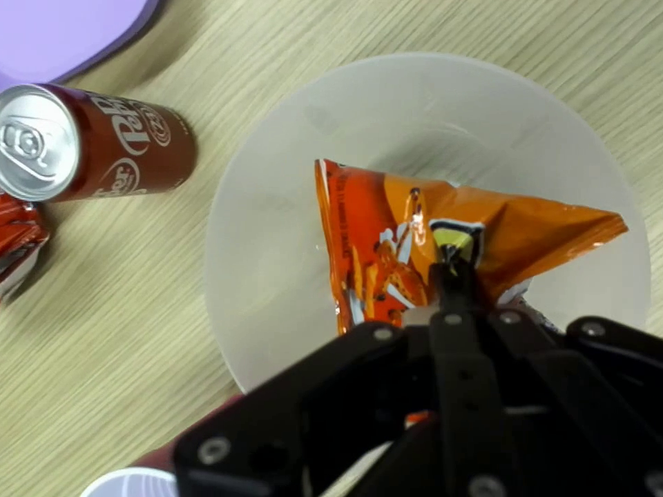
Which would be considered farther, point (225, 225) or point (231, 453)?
point (225, 225)

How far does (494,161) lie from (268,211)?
0.131 metres

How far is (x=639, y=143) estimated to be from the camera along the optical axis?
0.879ft

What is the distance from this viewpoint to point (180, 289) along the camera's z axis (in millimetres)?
356

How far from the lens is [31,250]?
34.7 centimetres

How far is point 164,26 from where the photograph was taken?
1.076 feet

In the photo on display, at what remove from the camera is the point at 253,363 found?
0.261 meters

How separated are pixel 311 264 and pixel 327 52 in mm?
129

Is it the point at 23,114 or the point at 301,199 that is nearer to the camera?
the point at 23,114

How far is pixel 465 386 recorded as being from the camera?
0.089 meters

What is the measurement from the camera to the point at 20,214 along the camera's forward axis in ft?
1.148

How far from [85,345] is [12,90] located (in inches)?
8.06

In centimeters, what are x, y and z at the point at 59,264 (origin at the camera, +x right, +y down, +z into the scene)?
(-19.6, 1.1, 37.7)

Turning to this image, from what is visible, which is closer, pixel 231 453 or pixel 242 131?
pixel 231 453

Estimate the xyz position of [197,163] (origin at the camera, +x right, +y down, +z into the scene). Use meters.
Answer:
(-0.088, -0.056, 0.337)

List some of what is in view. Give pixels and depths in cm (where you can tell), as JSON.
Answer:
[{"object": "orange snack bag", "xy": [378, 242]}, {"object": "frosted translucent bowl", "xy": [260, 248], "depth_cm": 27.2}]

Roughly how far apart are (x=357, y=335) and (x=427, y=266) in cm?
5.0

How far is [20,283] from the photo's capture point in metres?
0.351
